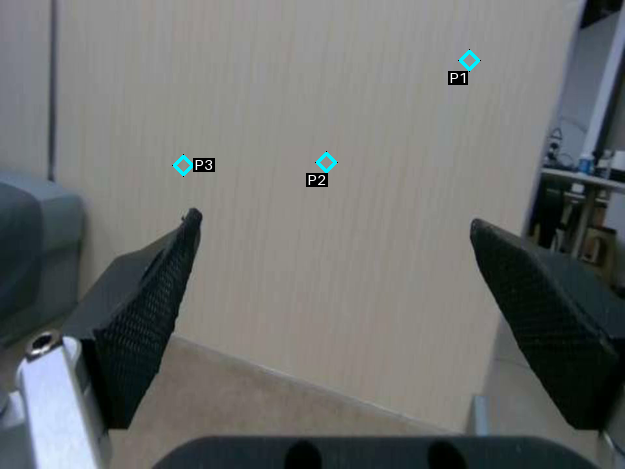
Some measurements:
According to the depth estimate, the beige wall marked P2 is 0.87 meters from the camera.
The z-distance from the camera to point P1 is 0.80 meters.
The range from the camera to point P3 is 0.92 meters.
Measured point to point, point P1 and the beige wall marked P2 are 0.41 meters apart.
